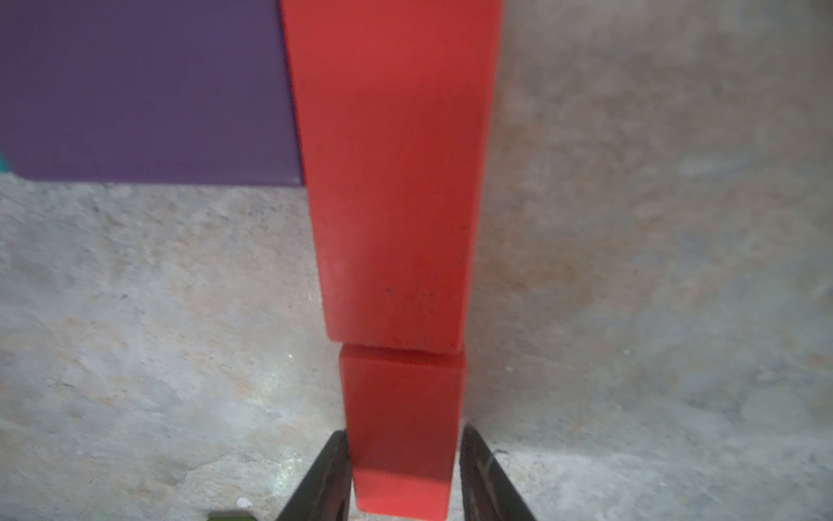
**Can you see if the purple block at (144, 90) is left of the fingertips? True or false?**
True

**Where does the short red block at (402, 391) sit relative to the end effector, in its frame, along all three axes? A rough figure will do.**
Left by 0cm, up by 3cm and back by 1cm

**the depth at the purple block at (144, 90)? A rough figure will do.**
Roughly 5cm

